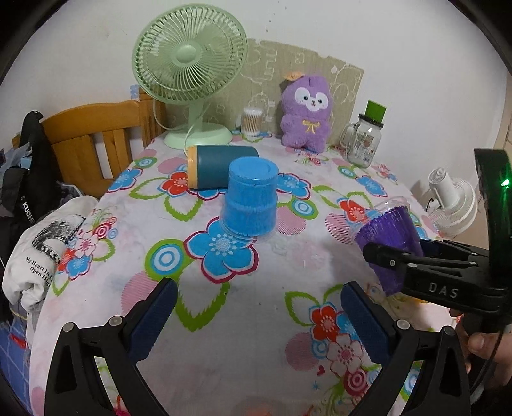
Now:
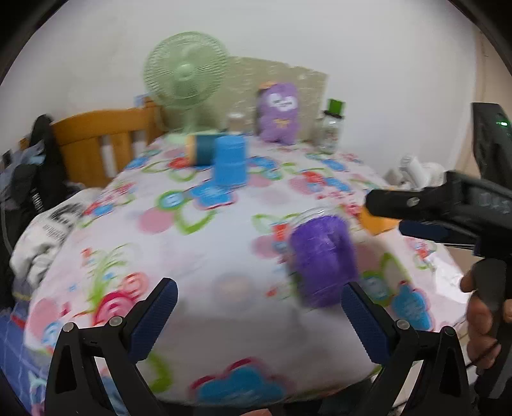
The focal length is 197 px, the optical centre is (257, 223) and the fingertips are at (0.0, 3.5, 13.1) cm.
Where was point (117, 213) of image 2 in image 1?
[94, 277]
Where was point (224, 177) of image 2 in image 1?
[241, 225]
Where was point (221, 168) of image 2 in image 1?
[236, 211]
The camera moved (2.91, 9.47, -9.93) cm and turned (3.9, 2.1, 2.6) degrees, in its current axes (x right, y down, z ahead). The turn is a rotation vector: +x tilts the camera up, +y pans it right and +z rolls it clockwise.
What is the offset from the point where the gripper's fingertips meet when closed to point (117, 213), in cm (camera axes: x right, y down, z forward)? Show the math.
Same point in image 1: (94, 277)
Lens distortion: too large to triangulate
Estimated depth ≈ 24.7 cm
Right of the camera ≈ -21.4 cm
Down from the camera ≈ -1.4 cm
From the fingertips = (right, down, depth) - fingertips = (-21.4, -1.4, 24.7) - (0.0, 3.5, 13.1) = (-21.4, -4.9, 11.6) cm
Between the fingers? no
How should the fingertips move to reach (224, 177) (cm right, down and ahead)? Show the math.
Same point in image 1: (241, 225)
Lens distortion: small
Without the rotation = (241, 225) rotated by (-3.9, -2.1, -2.6) degrees = (234, 239)
Shift in y = 239 - 177 = 62 px
Pixels from centre = 239 - 223 = 16 px
Depth = (focal length × move down - pixels from centre × move ahead) / shift = (197 × 9.47 - 16 × (-9.93)) / 62 = (1865.59 - (-158.88)) / 62 = 2024.47 / 62 = 32.7 cm
Right of the camera = (x - centre x) × depth / focal length = (224 - 257) × 32.7 / 197 = -5.5 cm
Down from the camera = (y - centre y) × depth / focal length = (177 - 223) × 32.7 / 197 = -7.6 cm
From the fingertips = (right, down, depth) - fingertips = (-5.5, -7.6, 32.7) - (0.0, 3.5, 13.1) = (-5.5, -11.1, 19.6) cm
Between the fingers? no
